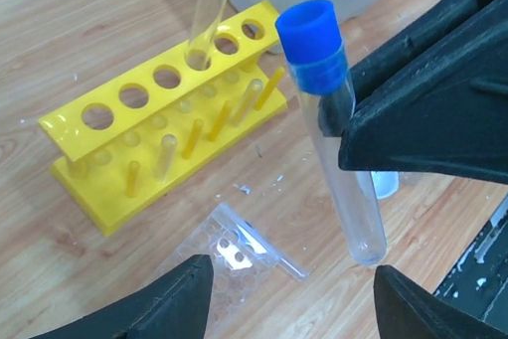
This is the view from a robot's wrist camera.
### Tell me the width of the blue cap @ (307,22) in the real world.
~12 mm.

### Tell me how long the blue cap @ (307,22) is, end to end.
~19 mm.

